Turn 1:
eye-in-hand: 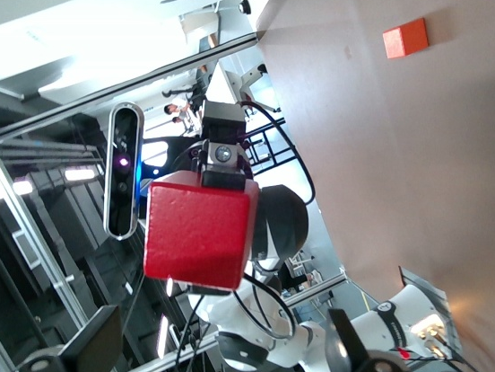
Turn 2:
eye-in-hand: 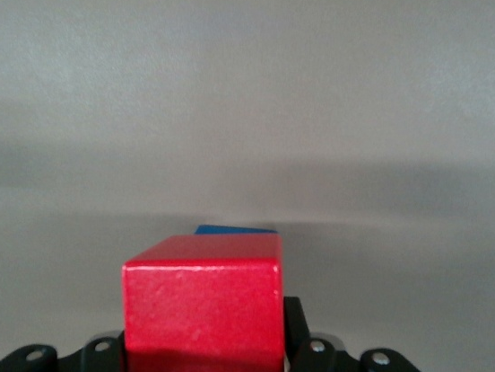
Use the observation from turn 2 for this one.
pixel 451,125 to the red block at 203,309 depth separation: 3.6 inches
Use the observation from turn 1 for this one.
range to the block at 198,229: 7.9 inches
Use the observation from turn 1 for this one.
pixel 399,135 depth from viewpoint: 31.2 inches
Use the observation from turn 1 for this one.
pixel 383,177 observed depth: 37.0 inches
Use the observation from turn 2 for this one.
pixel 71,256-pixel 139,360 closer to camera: pixel 139,360
